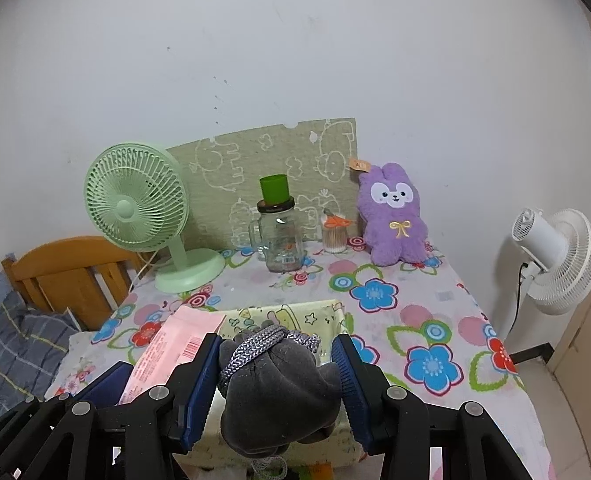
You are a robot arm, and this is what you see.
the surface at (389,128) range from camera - 54 cm
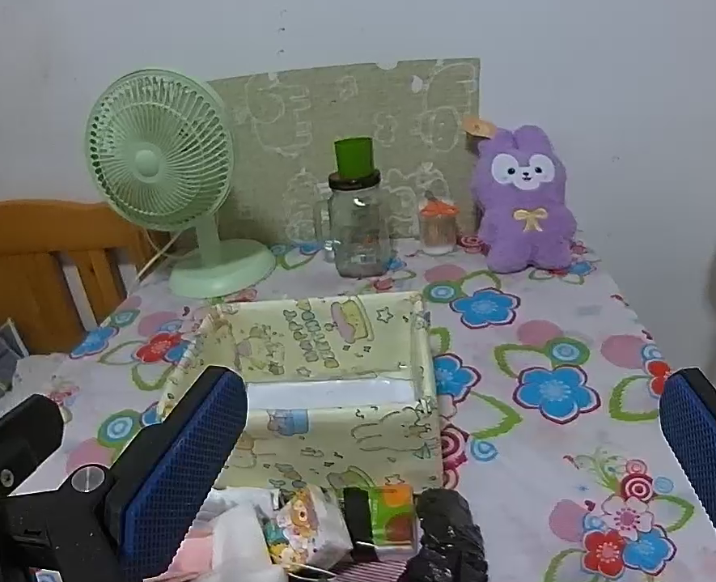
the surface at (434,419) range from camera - 31 cm
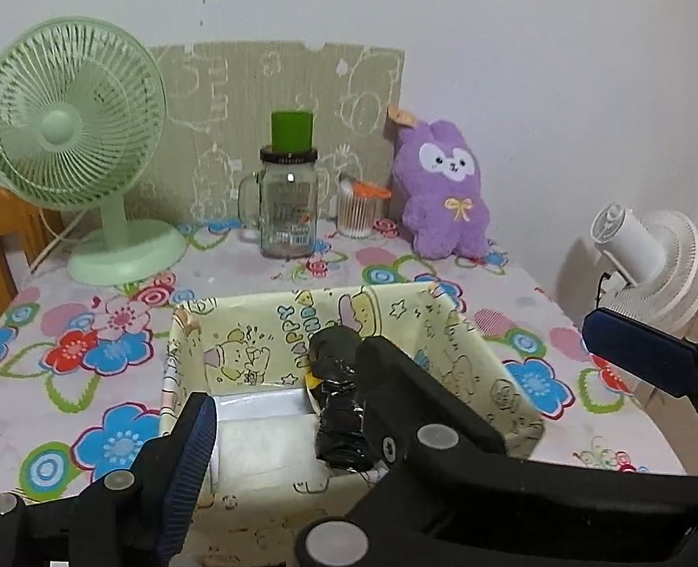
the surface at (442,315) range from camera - 29 cm
